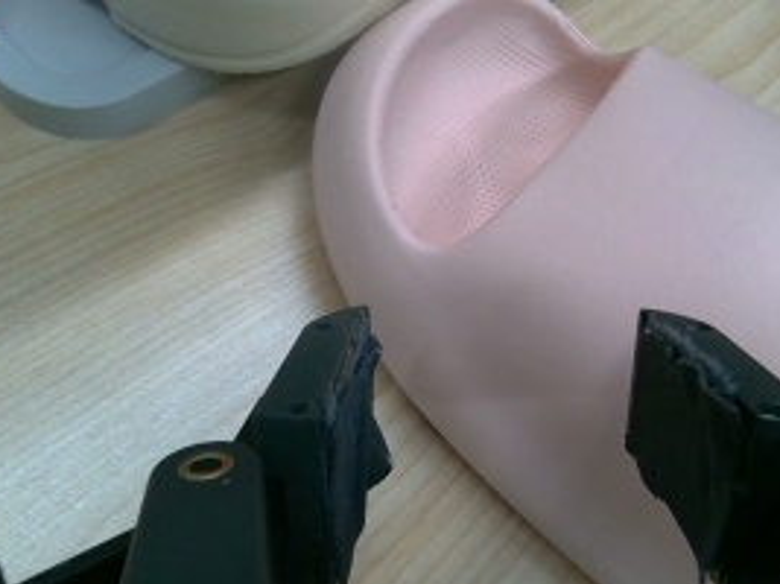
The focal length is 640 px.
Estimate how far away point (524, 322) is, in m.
0.13
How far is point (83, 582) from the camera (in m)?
0.07
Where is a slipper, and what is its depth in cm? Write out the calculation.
Location: (559, 188)
Endpoints: (514, 502), (724, 88)
Span in pixels = √((724 - 514)² + (502 - 88)²) = 464 px
Physical span ≈ 10.6 cm
Depth = focal length × physical span / span in pixels = 640 × 10.6 / 464 = 14.6 cm
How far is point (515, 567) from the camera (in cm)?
15.9
